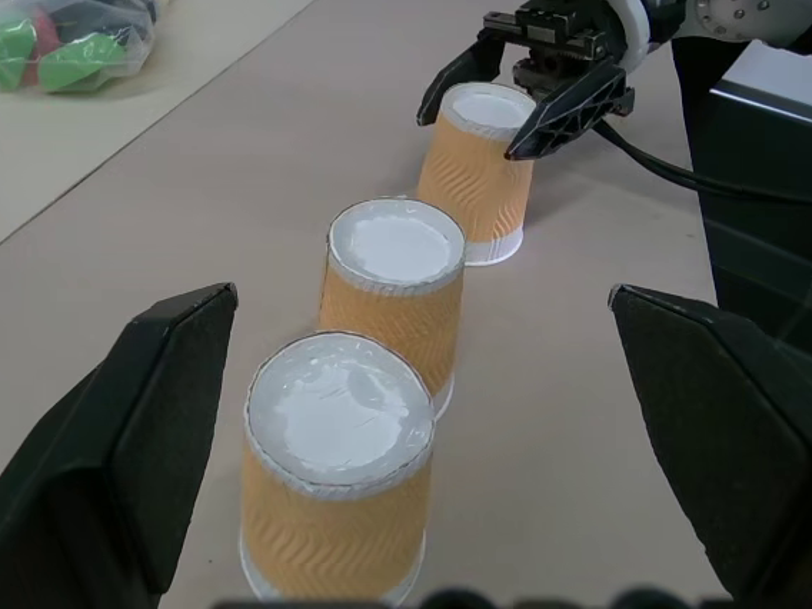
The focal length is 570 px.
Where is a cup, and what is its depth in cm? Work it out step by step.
Location: (339, 409)
Edges: (244, 463), (429, 471)
Span in the image = √((429 - 244)² + (471 - 463)²) = 185 px
Physical span ≈ 4.9 cm
Depth = focal length · physical span / span in the image = 570 · 4.9 / 185 = 15.1 cm
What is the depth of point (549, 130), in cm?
27.3
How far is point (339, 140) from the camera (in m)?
0.404
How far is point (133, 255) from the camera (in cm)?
30.2
